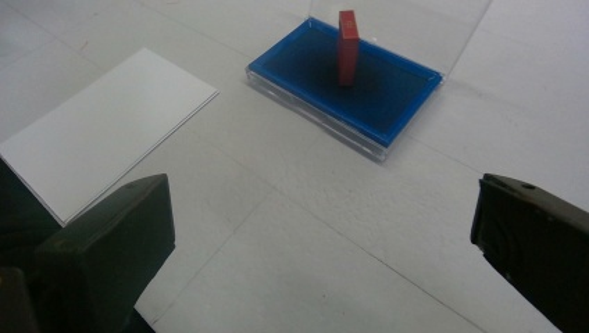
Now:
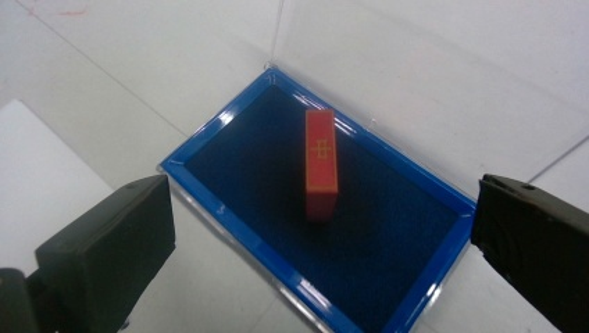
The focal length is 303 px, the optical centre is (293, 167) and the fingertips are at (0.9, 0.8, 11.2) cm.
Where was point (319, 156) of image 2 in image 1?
[348, 27]
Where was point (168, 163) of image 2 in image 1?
[253, 65]
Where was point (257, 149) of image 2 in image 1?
[305, 56]
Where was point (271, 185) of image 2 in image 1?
[315, 72]
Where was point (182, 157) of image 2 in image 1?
[261, 62]
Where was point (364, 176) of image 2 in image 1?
[370, 66]
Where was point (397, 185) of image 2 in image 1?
[390, 68]
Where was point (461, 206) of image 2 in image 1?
[428, 74]
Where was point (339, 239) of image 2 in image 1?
[359, 93]
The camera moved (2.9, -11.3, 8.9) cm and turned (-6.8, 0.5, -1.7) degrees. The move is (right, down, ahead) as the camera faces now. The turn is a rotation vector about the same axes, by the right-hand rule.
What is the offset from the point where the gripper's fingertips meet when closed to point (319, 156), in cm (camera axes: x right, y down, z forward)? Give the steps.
Same point in image 1: (348, 27)
Lens distortion: small
Without the rotation = (348, 27) rotated by (6.8, -0.5, 1.7) degrees = (354, -17)
Shift in y = -17 - 156 = -173 px
Pixels from centre = -17 - 167 = -184 px
Depth = (focal length × move down - pixels from centre × move ahead) / shift = (303 × (-11.3) - (-184) × 8.9) / (-173) = (-3423.9 - (-1637.6)) / (-173) = -1786.3 / (-173) = 10.3 cm
Right of the camera = (x - centre x) × depth / focal length = (319 - 293) × 10.3 / 303 = 0.9 cm
Down from the camera = (y - centre y) × depth / focal length = (156 - 167) × 10.3 / 303 = -0.4 cm
From the fingertips = (right, down, depth) - fingertips = (0.9, -0.4, 10.3) - (0.9, 0.8, 11.2) = (0.0, -1.2, -0.9) cm
Would closing now pinch that exact spot? maybe
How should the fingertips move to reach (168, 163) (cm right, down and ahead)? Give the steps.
Same point in image 1: (253, 65)
Lens distortion: small
Without the rotation = (253, 65) rotated by (6.8, -0.5, 1.7) degrees = (252, 22)
Shift in y = 22 - 163 = -141 px
Pixels from centre = 22 - 167 = -145 px
Depth = (focal length × move down - pixels from centre × move ahead) / shift = (303 × (-11.3) - (-145) × 8.9) / (-141) = (-3423.9 - (-1290.5)) / (-141) = -2133.4 / (-141) = 15.1 cm
Right of the camera = (x - centre x) × depth / focal length = (168 - 293) × 15.1 / 303 = -6.2 cm
Down from the camera = (y - centre y) × depth / focal length = (163 - 167) × 15.1 / 303 = -0.2 cm
From the fingertips = (right, down, depth) - fingertips = (-6.2, -0.2, 15.1) - (0.9, 0.8, 11.2) = (-7.1, -1.0, 3.9) cm
Would closing now pinch that exact spot? no
